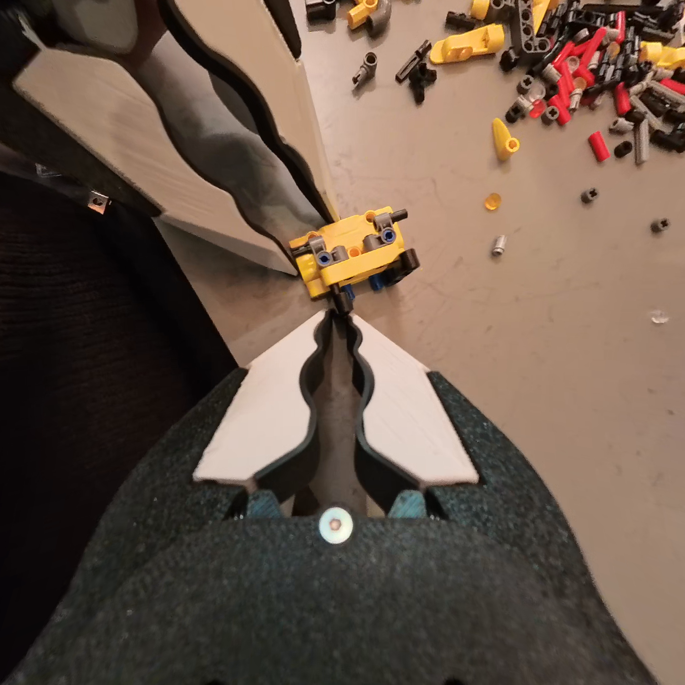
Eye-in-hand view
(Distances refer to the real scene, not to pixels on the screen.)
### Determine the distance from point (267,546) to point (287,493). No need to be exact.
2 cm

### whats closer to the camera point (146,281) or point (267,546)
Point (267,546)

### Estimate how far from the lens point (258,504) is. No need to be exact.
6 cm

